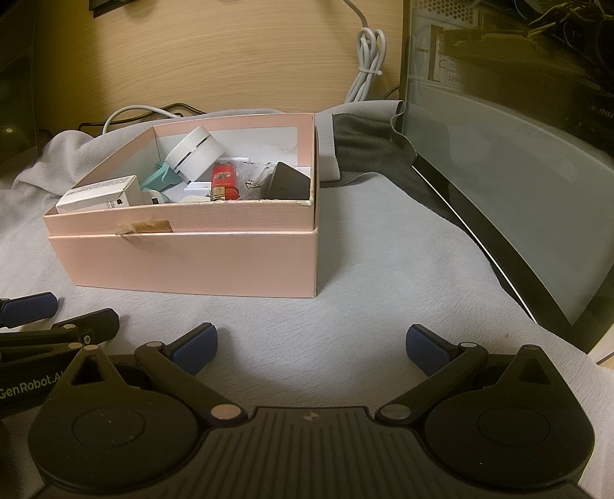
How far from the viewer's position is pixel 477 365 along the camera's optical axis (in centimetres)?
7.1

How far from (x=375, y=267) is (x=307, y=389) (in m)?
0.103

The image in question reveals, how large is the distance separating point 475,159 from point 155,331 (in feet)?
0.893

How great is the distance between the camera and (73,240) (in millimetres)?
154

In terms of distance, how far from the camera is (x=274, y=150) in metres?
0.318

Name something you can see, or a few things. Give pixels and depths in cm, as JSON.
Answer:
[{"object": "computer case", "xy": [520, 191], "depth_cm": 15.5}, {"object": "white carton", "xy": [100, 195], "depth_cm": 16.0}, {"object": "pink cardboard box", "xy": [191, 261], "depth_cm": 16.4}, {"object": "white round puck", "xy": [197, 152], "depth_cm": 26.3}, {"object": "red lighter", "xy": [224, 182], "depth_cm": 24.6}]

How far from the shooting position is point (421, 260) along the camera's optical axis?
206 mm

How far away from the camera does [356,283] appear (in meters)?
0.191

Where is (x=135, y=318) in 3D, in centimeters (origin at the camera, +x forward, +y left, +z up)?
(16.5, 11.4, -4.4)

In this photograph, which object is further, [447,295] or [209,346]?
[447,295]

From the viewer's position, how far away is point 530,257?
0.480 ft

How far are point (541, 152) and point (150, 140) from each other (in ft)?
1.238

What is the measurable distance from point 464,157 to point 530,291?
0.444ft

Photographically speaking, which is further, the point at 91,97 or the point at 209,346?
the point at 91,97

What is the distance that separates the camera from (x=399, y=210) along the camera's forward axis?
0.264 m

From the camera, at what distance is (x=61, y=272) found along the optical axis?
19.6 cm

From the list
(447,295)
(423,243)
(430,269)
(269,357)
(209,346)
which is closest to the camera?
(209,346)

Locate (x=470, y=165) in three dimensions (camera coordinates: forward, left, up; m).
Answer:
(0.215, -0.140, 0.074)
